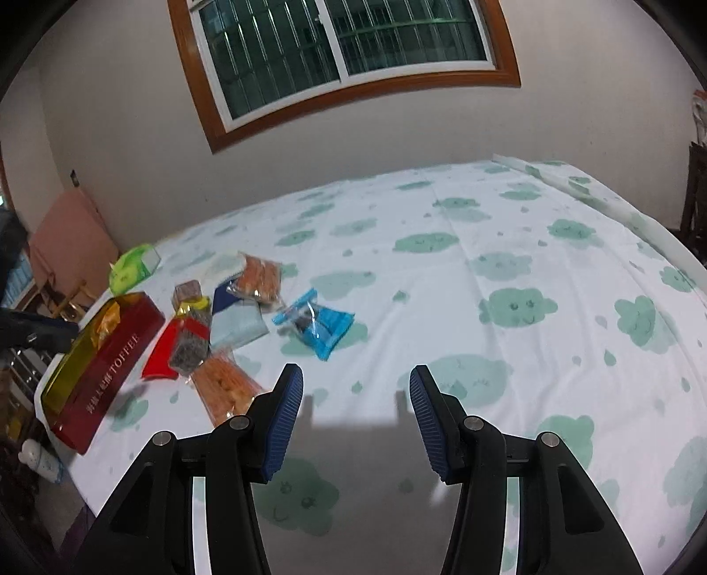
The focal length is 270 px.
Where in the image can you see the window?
(340,53)

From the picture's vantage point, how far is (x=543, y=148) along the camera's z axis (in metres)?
0.897

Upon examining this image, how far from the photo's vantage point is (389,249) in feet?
0.972

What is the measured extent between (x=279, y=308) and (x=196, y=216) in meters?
1.626

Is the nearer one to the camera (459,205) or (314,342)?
(314,342)

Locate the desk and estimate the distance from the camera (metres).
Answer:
(508, 274), 0.215 metres

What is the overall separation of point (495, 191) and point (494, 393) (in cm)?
34.6

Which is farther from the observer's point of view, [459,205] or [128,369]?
[459,205]

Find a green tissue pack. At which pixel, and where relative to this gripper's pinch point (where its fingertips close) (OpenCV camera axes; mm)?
[133,268], offset (-513, -106, 341)

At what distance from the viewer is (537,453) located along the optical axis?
0.196 ft

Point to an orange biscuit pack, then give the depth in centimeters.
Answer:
(223, 389), 17.3 centimeters

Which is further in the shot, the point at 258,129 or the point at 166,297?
the point at 258,129

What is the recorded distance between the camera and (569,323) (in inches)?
6.13

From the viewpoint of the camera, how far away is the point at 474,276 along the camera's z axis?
0.740ft

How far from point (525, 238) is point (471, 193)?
15.7 cm

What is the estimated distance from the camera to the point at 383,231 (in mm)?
336

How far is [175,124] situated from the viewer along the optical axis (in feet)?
3.533

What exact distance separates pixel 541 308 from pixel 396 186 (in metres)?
0.370

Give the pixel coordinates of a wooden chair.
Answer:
[66, 248]

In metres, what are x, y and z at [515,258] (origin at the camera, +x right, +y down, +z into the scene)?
(0.155, -0.039, 0.229)

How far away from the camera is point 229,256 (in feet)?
1.366

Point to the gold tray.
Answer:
(106,354)

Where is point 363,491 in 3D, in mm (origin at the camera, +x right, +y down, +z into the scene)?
(4, 101, 116)
